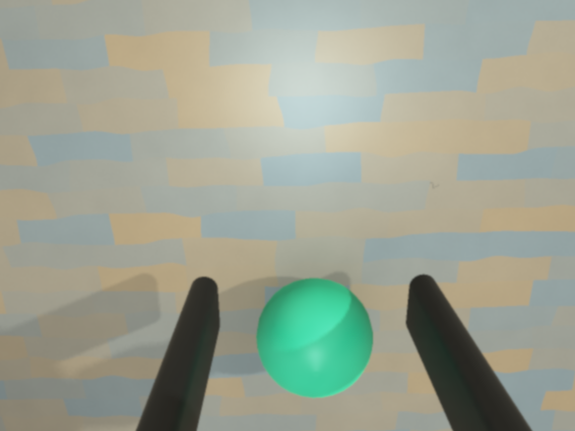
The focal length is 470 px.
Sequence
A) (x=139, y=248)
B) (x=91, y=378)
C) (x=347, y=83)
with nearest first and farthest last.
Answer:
(x=347, y=83), (x=139, y=248), (x=91, y=378)

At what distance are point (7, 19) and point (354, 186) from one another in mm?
132

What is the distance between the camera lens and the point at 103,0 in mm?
158

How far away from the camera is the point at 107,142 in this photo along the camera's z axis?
0.570 ft

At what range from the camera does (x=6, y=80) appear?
16.7 cm

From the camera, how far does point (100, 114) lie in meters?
0.171

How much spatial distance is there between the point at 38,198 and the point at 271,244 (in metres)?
0.090

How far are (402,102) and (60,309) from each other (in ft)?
0.523

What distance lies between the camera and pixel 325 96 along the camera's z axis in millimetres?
167

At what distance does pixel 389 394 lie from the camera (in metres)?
0.209

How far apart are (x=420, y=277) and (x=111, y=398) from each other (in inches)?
5.85

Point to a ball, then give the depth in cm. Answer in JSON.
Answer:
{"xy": [314, 338], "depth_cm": 15.4}

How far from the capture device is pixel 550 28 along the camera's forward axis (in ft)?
0.516

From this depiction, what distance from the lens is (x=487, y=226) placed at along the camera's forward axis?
18.1cm

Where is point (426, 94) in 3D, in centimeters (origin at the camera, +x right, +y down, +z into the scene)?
(4.9, -4.2, 16.5)

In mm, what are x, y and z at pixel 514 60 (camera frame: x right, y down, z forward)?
(77, -53, 161)

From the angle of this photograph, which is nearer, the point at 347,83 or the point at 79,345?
the point at 347,83

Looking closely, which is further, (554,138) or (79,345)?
(79,345)
